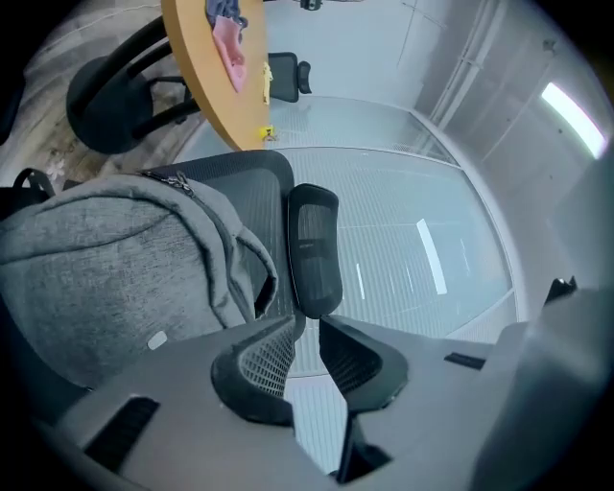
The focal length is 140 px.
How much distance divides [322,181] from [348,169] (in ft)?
0.575

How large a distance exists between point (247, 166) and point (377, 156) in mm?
812

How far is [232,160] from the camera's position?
0.255 m

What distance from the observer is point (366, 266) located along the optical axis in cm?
52.6

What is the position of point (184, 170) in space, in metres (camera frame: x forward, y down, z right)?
(0.203, -0.139, -0.229)

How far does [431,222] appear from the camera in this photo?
0.609 meters

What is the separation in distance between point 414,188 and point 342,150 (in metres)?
0.474

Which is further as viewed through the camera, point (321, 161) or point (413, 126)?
point (413, 126)

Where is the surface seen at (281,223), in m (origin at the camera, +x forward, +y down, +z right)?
(0.342, -0.050, -0.063)

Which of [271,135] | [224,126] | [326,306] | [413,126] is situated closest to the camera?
[224,126]

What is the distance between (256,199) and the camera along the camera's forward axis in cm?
30.4

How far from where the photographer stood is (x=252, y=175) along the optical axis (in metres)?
0.292

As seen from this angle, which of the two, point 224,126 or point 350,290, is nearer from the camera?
point 224,126

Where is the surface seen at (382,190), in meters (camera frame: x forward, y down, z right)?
(0.657, -0.273, 0.375)

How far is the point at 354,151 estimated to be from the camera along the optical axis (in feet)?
2.471

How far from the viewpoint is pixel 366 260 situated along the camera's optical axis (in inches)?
21.03

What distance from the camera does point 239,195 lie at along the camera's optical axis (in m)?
0.283

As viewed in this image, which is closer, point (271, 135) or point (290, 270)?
point (290, 270)

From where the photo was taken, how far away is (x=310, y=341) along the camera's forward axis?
430 mm

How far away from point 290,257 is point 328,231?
0.422ft

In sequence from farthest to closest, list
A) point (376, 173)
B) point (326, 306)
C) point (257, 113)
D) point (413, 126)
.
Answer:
point (413, 126) > point (376, 173) > point (257, 113) > point (326, 306)

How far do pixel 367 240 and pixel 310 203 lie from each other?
1.094 feet

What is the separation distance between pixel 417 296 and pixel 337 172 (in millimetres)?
682
